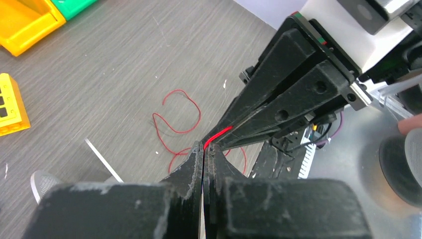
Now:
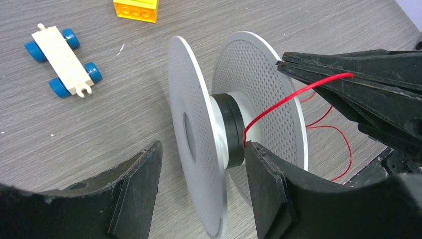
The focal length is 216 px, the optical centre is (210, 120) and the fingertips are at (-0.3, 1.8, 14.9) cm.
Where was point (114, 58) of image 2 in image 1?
[3, 182]
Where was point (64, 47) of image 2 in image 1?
out of view
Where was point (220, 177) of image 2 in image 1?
out of view
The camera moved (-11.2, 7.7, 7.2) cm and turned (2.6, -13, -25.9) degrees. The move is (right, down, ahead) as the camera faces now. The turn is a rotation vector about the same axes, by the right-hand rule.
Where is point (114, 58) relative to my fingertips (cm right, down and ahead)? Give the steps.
In image 1: (3, 182)
Lens distortion: small
With the camera's turn undone = (3, 182) rotated by (-2.6, 13, 25.9) degrees = (73, 109)
Disparity in y = 109 − 58 = 51 px
Pixels from centre = 109 − 120 = -11 px
Depth = (focal length × move down − pixels from centre × move ahead) / disparity = (216 × 7.7 − (-11) × 7.2) / 51 = (1663.2 − (-79.2)) / 51 = 1742.4 / 51 = 34.2 cm
Right of the camera ≈ -15.3 cm
Down from the camera ≈ -9.9 cm
Offset = (right, down, depth) − fingertips = (-15.3, -9.9, 34.2) − (-0.3, 1.8, 14.9) = (-15.0, -11.7, 19.3) cm
Between the fingers? no
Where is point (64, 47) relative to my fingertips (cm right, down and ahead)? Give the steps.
In image 1: out of view, so can't triangulate
Depth ≈ 29.1 cm
Right of the camera ≈ -20.0 cm
Down from the camera ≈ -9.9 cm
Offset = (right, down, depth) − fingertips = (-20.0, -9.9, 29.1) − (-0.3, 1.8, 14.9) = (-19.7, -11.7, 14.2) cm
Between the fingers? no
